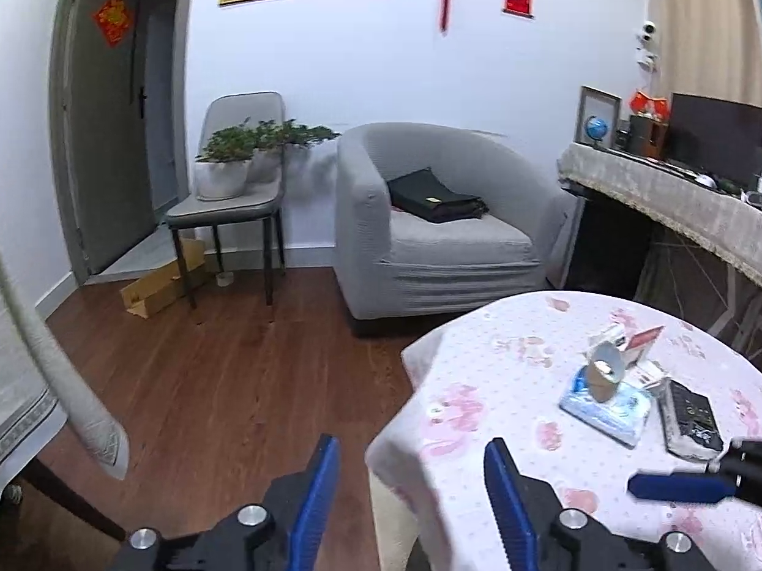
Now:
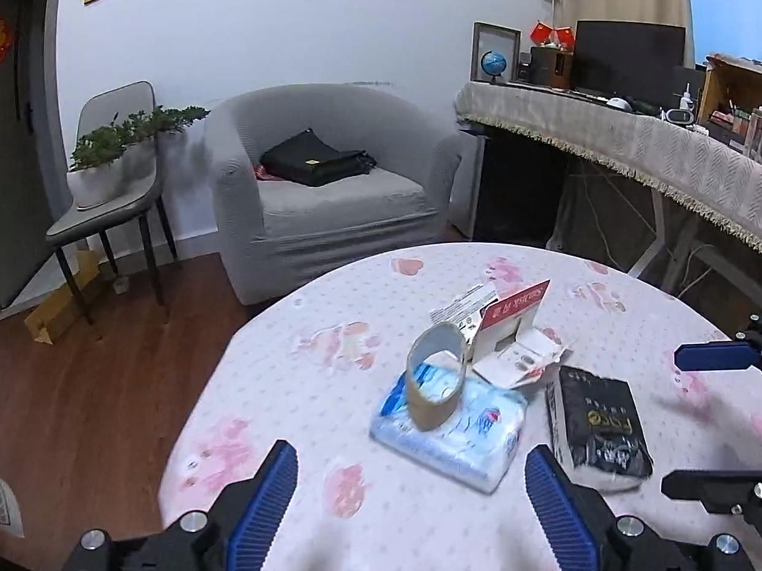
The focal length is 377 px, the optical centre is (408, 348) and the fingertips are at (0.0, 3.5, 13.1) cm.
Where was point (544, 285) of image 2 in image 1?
[659, 329]
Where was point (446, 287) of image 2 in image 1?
[588, 323]
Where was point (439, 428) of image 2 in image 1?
[606, 402]
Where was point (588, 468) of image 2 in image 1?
[688, 438]
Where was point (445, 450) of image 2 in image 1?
[610, 415]
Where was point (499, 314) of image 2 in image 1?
[635, 342]
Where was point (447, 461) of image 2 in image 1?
[610, 422]
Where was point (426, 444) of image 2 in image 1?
[598, 411]
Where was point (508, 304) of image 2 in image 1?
[640, 337]
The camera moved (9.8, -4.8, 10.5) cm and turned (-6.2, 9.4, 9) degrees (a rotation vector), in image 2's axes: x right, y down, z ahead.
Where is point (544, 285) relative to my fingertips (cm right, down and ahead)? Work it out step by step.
Match in image 1: (659, 329)
Lens distortion: too large to triangulate
Depth ≈ 25.3 cm
Right of the camera ≈ 9.7 cm
Down from the camera ≈ -4.5 cm
Offset = (right, down, depth) - fingertips = (9.7, -4.5, 25.3) - (0.0, 3.5, 13.1) = (9.7, -8.0, 12.2) cm
Is that point where the fingertips would close? no
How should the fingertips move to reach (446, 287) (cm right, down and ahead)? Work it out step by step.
Match in image 1: (588, 323)
Lens distortion: too large to triangulate
Depth ≈ 31.9 cm
Right of the camera ≈ 3.3 cm
Down from the camera ≈ -5.3 cm
Offset = (right, down, depth) - fingertips = (3.3, -5.3, 31.9) - (0.0, 3.5, 13.1) = (3.3, -8.8, 18.8) cm
Is that point where the fingertips would close? no
